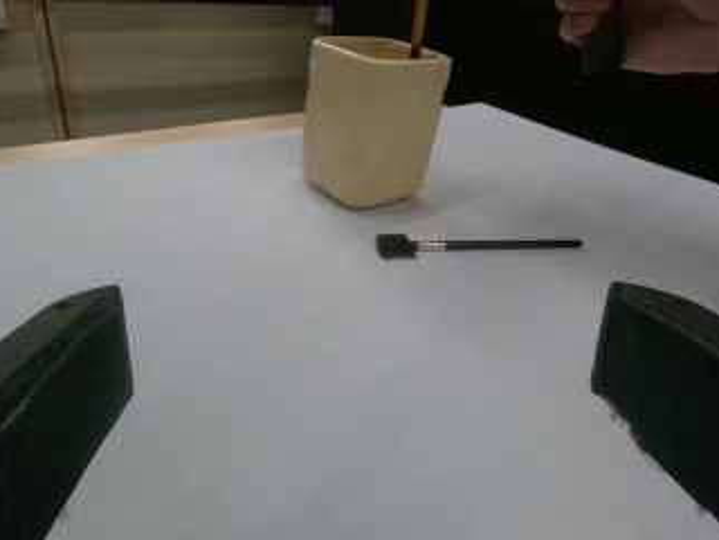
21 cm wide hole, the cream square cup located at x=376, y=91 pass or not
Return a boolean.
True
what is distance of the cream square cup located at x=376, y=91 to the camera
Answer in centimetres.
32.0 cm
